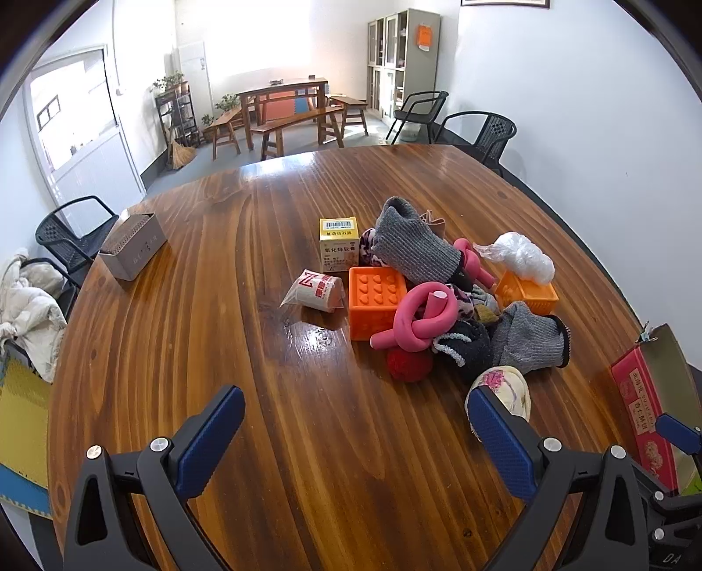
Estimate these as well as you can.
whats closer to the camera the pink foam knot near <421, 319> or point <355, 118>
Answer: the pink foam knot near <421, 319>
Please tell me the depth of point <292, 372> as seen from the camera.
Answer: about 24.1 cm
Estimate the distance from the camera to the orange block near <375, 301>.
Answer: about 23.5 cm
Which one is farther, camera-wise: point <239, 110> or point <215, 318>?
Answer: point <239, 110>
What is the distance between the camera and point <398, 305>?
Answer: about 23.0 cm
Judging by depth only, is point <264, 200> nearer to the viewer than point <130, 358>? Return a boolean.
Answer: false
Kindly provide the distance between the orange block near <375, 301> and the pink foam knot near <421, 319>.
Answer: about 4.3 cm
